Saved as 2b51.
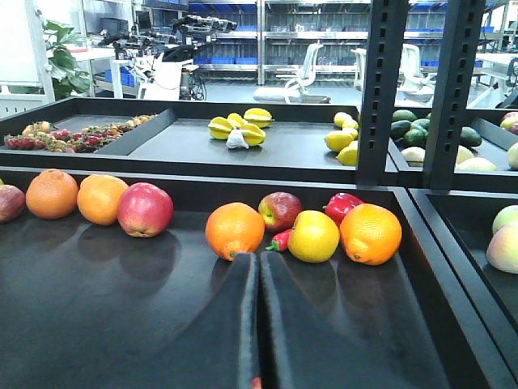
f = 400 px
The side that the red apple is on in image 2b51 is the left.
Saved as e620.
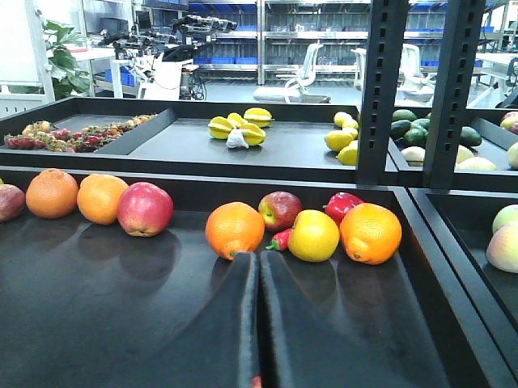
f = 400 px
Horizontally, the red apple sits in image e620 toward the left.
